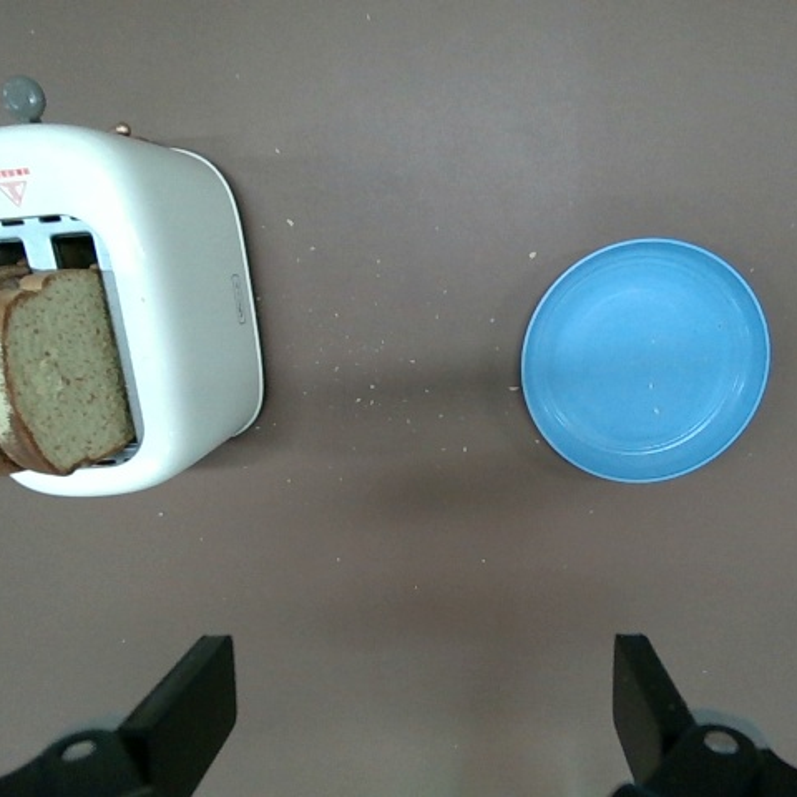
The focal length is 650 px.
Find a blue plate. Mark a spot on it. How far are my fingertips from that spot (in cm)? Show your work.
Where the fingertips would meet: pixel (426, 648), depth: about 16.4 cm
Blue plate: pixel (648, 349), depth: about 53.1 cm
Forward = object depth - fingertip depth = 53.1 - 16.4 = 36.7 cm
Right of the fingertips: about 16.0 cm
Down from the fingertips: about -10.9 cm
Total distance = sqrt(forward^2 + right^2 + down^2) = sqrt(36.7^2 + 16.0^2 + (-10.9)^2) = 41.5 cm
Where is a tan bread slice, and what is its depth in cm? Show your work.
Position in the image: (47, 352)
Edges: (27, 278), (71, 472)
Span in the image = sqrt((71 - 27)^2 + (472 - 278)^2) = 199 px
Physical span: about 10.6 cm
Depth = focal length * physical span / span in the image = 650 * 10.6 / 199 = 34.6 cm
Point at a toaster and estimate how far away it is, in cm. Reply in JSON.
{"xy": [50, 195], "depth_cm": 35.8}
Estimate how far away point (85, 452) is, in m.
0.36
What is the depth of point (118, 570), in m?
0.60
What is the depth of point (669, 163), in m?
0.50
